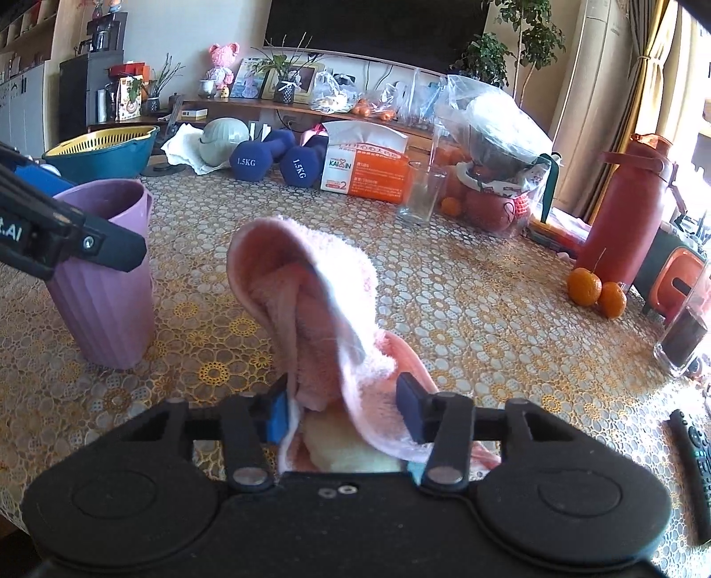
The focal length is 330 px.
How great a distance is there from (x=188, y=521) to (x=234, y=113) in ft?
6.746

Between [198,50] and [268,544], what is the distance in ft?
8.122

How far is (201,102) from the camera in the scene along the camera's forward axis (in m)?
1.515

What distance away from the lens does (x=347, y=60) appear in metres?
1.528

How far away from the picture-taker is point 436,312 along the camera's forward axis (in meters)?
0.287

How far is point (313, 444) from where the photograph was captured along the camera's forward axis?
0.117m

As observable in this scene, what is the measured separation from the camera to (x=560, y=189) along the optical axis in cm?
136.5

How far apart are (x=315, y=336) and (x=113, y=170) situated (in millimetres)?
432

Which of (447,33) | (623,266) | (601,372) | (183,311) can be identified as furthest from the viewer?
(447,33)

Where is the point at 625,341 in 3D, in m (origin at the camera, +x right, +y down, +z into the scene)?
(0.358, 0.050, 0.319)

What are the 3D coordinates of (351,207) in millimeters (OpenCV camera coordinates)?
(2, -131, 442)

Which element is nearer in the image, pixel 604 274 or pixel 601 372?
pixel 601 372

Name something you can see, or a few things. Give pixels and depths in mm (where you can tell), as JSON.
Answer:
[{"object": "pink towel", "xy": [311, 306], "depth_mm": 116}, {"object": "remote", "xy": [695, 459]}]

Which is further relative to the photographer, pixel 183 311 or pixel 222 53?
pixel 222 53

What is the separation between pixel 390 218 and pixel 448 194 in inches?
5.02

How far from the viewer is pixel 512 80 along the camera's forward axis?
1.274 meters

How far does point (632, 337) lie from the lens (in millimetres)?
333

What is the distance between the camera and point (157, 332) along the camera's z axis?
0.206 metres
